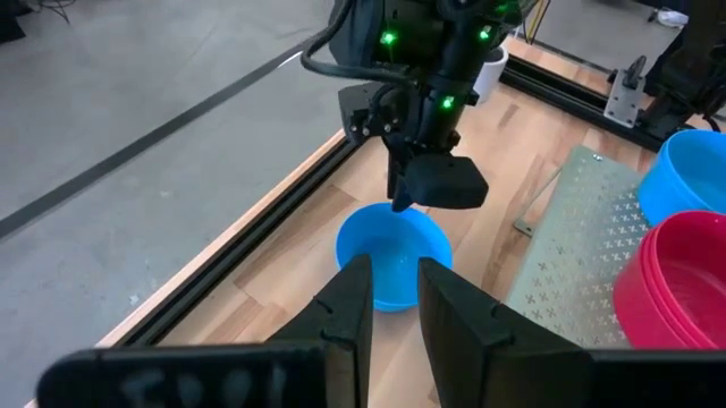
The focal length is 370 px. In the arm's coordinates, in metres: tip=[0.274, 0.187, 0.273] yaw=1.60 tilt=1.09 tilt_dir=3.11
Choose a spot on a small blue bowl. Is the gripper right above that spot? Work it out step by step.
Small blue bowl: pixel (402, 237)
Where the gripper would land: below the picture
Offset right in the picture ≈ 0.054 m
Offset up in the picture ≈ 0.193 m
Picture right, in the arm's axes = (cos(yaw), sin(yaw)) = (cos(1.60), sin(1.60)) = (-0.029, 1.000)
Picture up, in the arm's axes = (-sin(yaw), cos(yaw)) = (-1.000, -0.029)
Move = offset right × picture right + offset up × picture up = 0.054 × (-0.029, 1.000) + 0.193 × (-1.000, -0.029) = (-0.195, 0.048) m
New position = tip + move = (0.274, 0.187) + (-0.195, 0.048) = (0.079, 0.235) m
Distance to move = √((-0.195)² + 0.048²) = 0.201 m
Lined up (within 0.02 m)? 0.201 ≥ 0.02, so no
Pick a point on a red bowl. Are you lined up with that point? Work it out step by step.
Red bowl: pixel (686, 251)
Where the gripper would land: below the picture
Offset right in the picture ≈ 0.231 m
Offset up in the picture ≈ 0.093 m
Picture right, in the arm's axes = (cos(yaw), sin(yaw)) = (cos(1.60), sin(1.60)) = (-0.029, 1.000)
Picture up, in the arm's axes = (-sin(yaw), cos(yaw)) = (-1.000, -0.029)
Move = offset right × picture right + offset up × picture up = 0.231 × (-0.029, 1.000) + 0.093 × (-1.000, -0.029) = (-0.100, 0.228) m
New position = tip + move = (0.274, 0.187) + (-0.100, 0.228) = (0.174, 0.415) m
Distance to move = √((-0.100)² + 0.228²) = 0.249 m
Lined up (within 0.02 m)? 0.249 ≥ 0.02, so no
